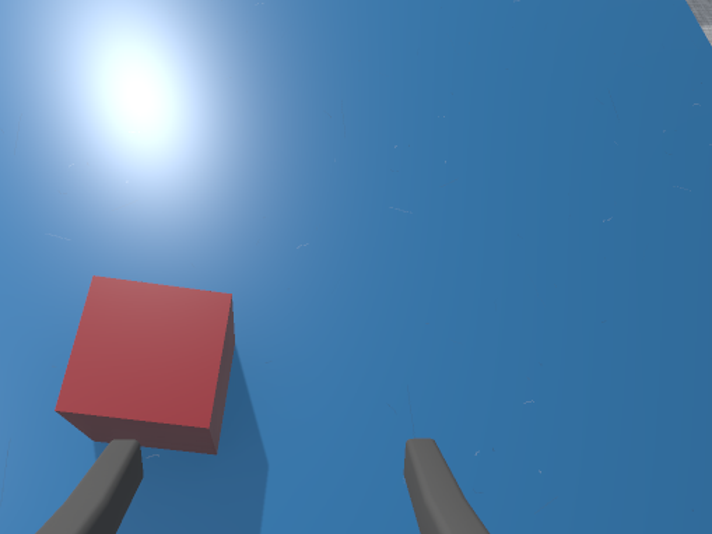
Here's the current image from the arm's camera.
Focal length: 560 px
Operator question: how far should I jog the arm left/right and up/down to center on the cube?
(A) right: 41 mm; up: 20 mm (B) left: 41 mm; up: 20 mm
Answer:
(B)
What forward distance along the tool axis separates the fingertips from the cube? I need it in mm.
Answer:
26 mm
How far are the gripper fingertips from the point at (x=265, y=190)?
(A) 150 mm (B) 101 mm
Answer:
(A)
The point at (x=658, y=158): how far above or below the gripper axis, as the wrist camera sees it?
(A) down: 78 mm (B) up: 78 mm
Answer:
(B)
